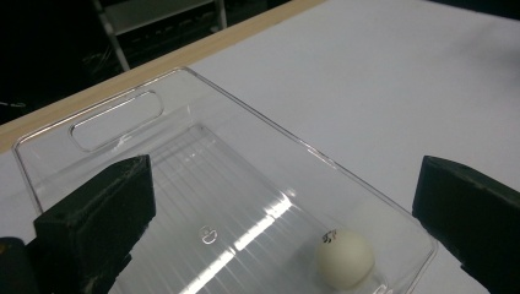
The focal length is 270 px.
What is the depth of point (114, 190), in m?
0.068
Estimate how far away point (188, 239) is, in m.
0.228
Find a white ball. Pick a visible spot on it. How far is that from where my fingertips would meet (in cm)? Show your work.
Where the fingertips would meet: at (282, 164), depth ≈ 11.4 cm
White ball: at (344, 254), depth ≈ 17.4 cm
Ahead = object depth - fingertip depth = 17.4 - 11.4 = 6.0 cm
Right of the fingertips ≈ 4.6 cm
Down from the fingertips ≈ 6.3 cm
Distance = √(ahead² + right² + down²) = √(6.0² + 4.6² + 6.3²) = 9.8 cm
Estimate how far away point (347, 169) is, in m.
0.272
